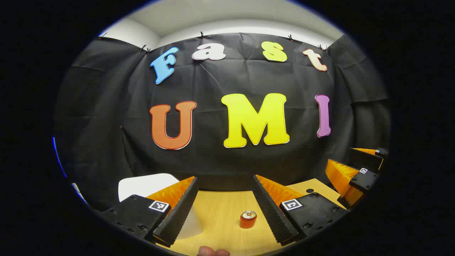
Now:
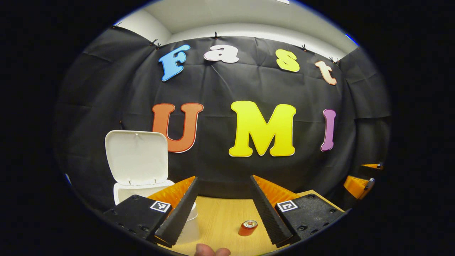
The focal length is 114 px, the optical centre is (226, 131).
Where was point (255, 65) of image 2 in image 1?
[242, 59]
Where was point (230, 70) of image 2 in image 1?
[218, 66]
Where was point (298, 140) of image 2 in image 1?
[292, 128]
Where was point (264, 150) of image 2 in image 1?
[258, 140]
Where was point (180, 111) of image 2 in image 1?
[175, 110]
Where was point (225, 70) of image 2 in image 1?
[214, 67]
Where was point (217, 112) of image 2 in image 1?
[210, 107]
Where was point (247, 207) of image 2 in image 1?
[247, 198]
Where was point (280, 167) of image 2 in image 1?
[277, 155]
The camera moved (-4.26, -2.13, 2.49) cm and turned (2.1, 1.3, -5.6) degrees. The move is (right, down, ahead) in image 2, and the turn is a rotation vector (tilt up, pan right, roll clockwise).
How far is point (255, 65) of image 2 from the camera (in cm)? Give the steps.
Match in image 1: (242, 59)
Lens distortion: too large to triangulate
Depth by eye ≈ 55.3 cm
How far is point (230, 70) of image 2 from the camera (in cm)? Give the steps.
Match in image 1: (218, 66)
Lens distortion: too large to triangulate
Depth by eye ≈ 55.0 cm
